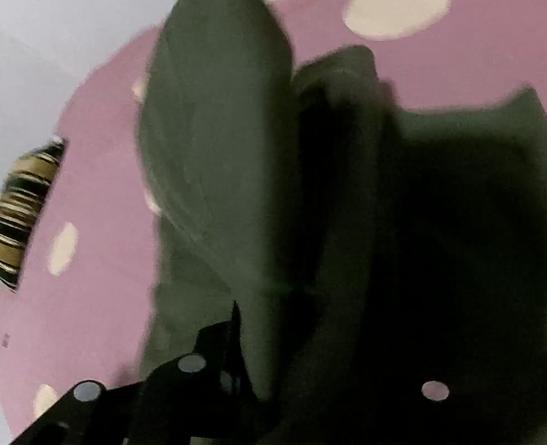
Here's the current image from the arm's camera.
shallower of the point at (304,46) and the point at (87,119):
the point at (304,46)
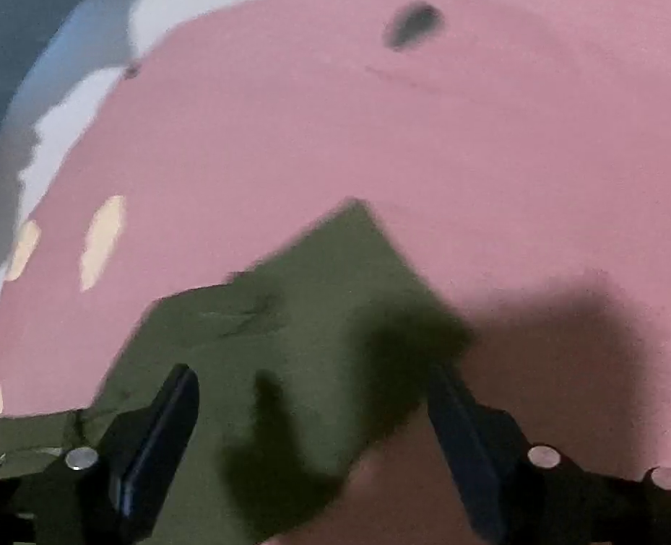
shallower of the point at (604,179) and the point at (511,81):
the point at (604,179)
